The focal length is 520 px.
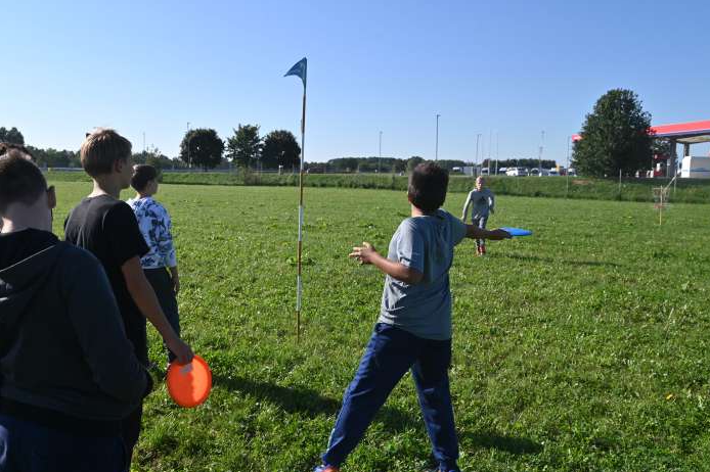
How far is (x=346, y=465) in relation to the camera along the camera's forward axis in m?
3.73

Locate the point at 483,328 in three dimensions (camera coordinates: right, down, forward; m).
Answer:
(1.68, 1.22, 6.95)

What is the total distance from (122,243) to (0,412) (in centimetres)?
93

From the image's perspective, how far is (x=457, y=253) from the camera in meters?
12.5

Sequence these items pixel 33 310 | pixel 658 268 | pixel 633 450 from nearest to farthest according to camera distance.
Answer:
pixel 33 310
pixel 633 450
pixel 658 268

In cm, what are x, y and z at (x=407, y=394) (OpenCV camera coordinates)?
(49, 148, 489)

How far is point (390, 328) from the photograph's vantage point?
3.38m

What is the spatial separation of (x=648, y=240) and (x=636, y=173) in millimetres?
51021

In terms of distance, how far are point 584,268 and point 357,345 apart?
23.5ft

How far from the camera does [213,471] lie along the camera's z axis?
359cm

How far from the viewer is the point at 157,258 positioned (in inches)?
180

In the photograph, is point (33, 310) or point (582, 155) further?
point (582, 155)

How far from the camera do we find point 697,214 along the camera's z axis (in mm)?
27656

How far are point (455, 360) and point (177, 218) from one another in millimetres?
14840

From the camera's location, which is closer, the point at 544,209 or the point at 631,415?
the point at 631,415

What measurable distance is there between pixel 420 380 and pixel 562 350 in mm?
3391

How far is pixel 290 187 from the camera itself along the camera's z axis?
2101 inches

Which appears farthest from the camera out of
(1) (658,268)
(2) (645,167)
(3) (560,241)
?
(2) (645,167)

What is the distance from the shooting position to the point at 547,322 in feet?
24.3

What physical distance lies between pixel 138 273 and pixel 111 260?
213 millimetres

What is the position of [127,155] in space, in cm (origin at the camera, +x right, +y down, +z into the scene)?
(-127, -45, 287)

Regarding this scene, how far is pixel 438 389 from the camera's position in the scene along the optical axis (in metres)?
3.51

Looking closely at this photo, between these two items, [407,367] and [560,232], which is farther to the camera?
[560,232]
